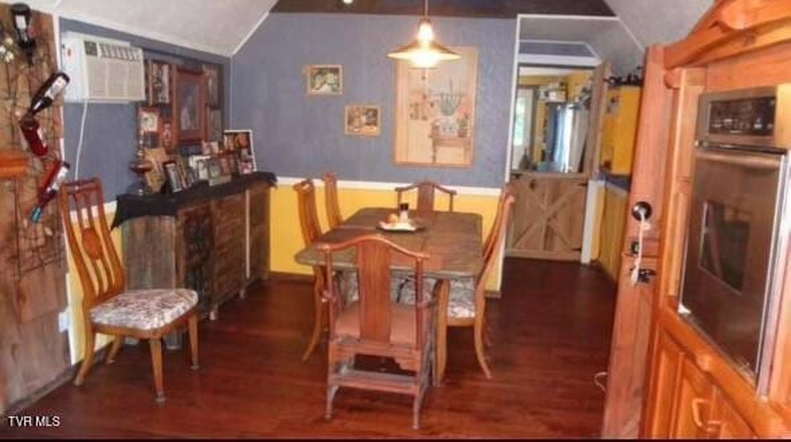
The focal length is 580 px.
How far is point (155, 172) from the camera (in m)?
3.660
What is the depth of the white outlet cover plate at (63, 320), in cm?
308.1
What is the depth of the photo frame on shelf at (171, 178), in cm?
369.3
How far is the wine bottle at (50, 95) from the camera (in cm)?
277.5
